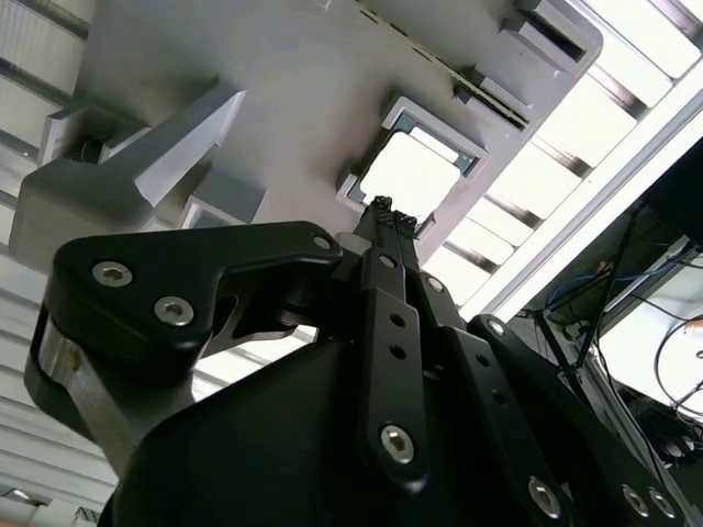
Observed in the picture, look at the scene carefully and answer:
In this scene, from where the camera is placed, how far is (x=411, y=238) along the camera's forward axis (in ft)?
0.510

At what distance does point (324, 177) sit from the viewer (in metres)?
0.248

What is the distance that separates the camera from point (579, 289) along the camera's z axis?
1.250 metres

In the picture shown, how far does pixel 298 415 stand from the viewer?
6.9cm

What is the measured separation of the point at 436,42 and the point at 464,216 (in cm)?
9.8

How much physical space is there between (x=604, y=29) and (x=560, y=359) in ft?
3.348

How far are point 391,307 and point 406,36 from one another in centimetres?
15.3

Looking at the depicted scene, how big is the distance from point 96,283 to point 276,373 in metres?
0.033

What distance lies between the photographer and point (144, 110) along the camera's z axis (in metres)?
0.229

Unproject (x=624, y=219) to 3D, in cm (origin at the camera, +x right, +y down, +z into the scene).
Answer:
(76.1, -11.8, 119.6)

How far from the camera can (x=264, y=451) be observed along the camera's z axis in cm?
6.1

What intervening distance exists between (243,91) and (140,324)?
184mm

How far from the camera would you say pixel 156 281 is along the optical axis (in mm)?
78

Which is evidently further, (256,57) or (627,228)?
(627,228)

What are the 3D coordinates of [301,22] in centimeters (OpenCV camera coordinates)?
(-2.3, -11.4, 20.6)

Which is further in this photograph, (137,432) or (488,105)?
(488,105)

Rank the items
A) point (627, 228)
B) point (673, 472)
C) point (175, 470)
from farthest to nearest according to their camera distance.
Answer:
point (673, 472), point (627, 228), point (175, 470)

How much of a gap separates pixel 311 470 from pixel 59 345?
0.164ft

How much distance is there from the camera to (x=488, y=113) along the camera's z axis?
0.669ft

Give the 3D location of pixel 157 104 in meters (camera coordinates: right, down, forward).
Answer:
(-0.101, -0.083, 0.228)

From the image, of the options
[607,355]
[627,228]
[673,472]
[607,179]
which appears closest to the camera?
[607,179]

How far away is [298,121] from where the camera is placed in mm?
231

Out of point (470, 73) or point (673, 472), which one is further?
point (673, 472)
